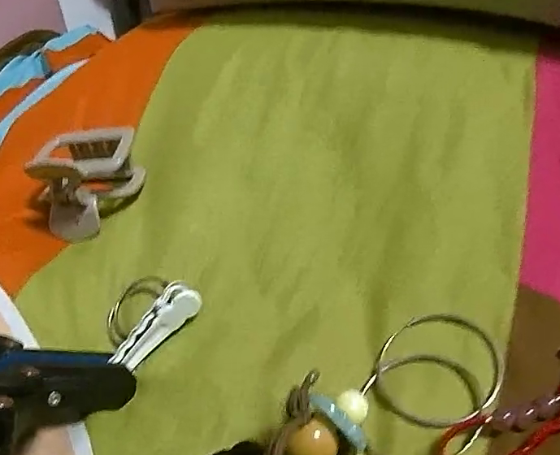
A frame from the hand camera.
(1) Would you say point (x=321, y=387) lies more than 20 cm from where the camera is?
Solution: nope
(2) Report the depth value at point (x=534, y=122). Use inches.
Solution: The camera is 8.2 in from point (x=534, y=122).
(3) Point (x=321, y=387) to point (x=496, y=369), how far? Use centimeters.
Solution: Around 6.3 cm.
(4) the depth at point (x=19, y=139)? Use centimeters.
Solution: About 34.9 cm.
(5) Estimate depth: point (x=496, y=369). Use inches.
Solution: It's about 6.2 in away.
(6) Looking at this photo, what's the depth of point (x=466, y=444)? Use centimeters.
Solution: 13.9 cm.
